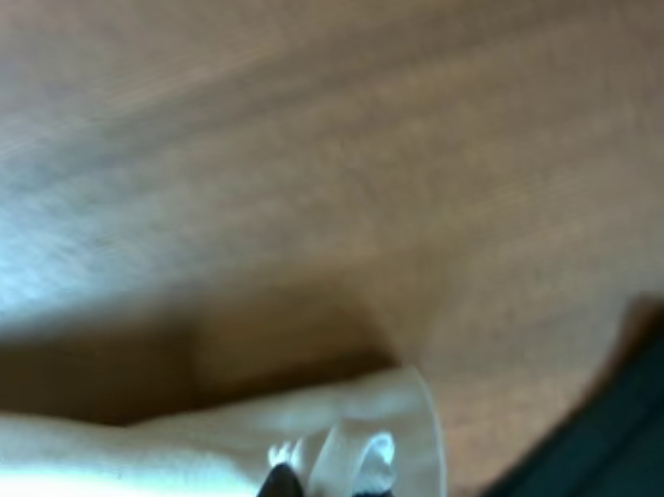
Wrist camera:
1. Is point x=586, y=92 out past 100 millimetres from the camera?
yes
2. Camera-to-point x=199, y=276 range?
219 millimetres
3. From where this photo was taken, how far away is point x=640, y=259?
197 millimetres
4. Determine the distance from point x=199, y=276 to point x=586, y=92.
140 millimetres
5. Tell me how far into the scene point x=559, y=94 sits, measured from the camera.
193 millimetres
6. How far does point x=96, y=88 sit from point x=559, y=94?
153 millimetres
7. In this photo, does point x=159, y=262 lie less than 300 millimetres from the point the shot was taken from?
yes
